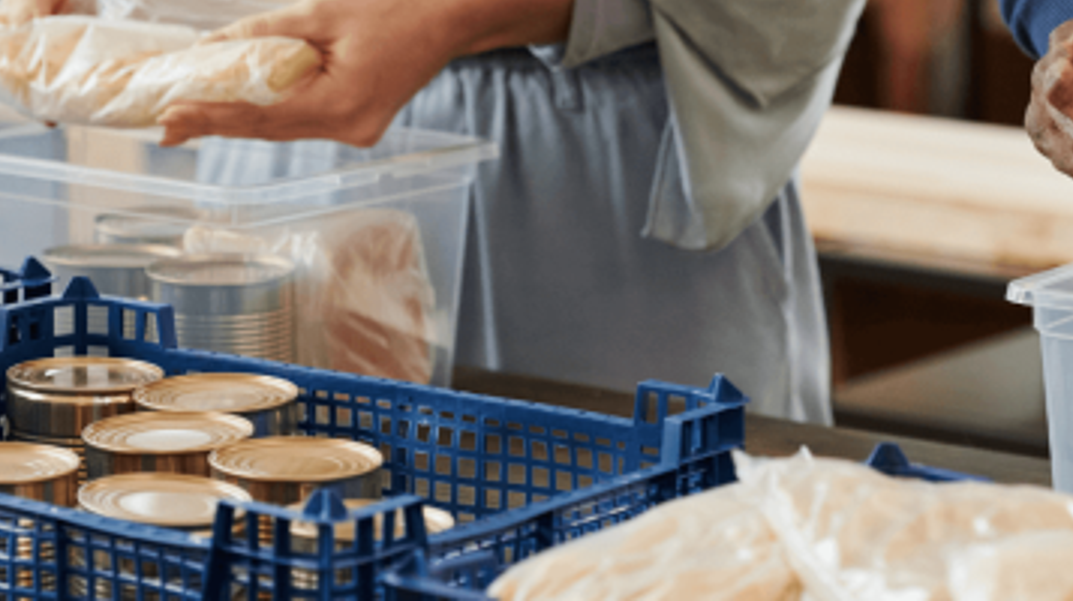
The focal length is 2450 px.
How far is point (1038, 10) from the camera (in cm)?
163.1
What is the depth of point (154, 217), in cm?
160.2
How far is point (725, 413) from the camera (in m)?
1.235
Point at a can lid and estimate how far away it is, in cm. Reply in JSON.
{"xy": [160, 497], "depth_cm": 120.0}
